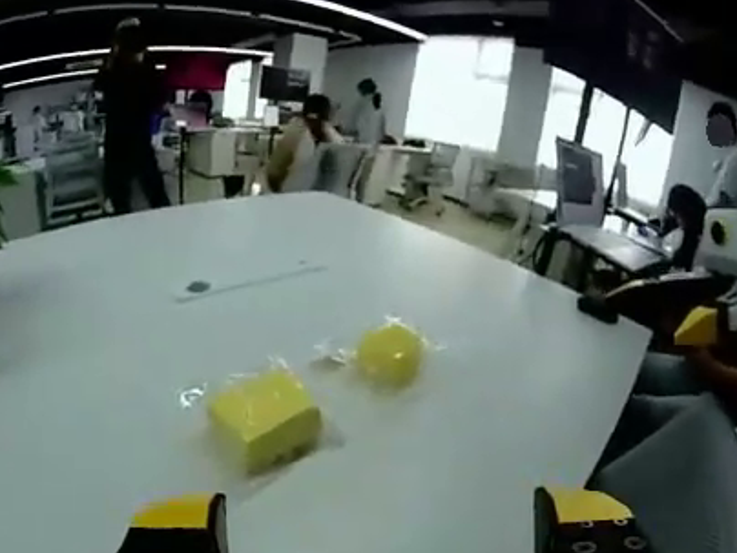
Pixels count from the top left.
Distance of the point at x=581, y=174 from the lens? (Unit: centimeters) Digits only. 97.3
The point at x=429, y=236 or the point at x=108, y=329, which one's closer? point at x=108, y=329
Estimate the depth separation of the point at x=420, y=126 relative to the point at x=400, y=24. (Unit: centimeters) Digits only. 92.2
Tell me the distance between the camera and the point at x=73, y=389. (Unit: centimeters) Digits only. 33.6
